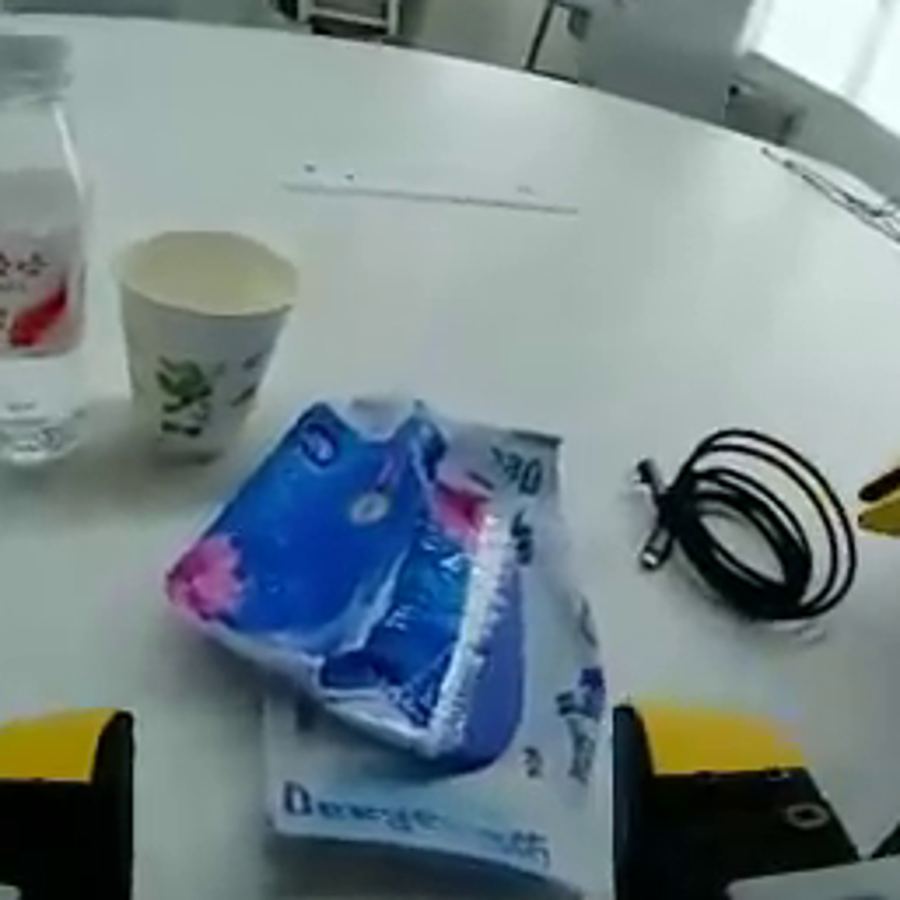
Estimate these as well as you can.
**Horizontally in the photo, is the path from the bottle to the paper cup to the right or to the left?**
right

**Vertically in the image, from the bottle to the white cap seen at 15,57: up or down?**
up

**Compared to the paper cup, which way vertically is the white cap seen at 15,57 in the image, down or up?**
up

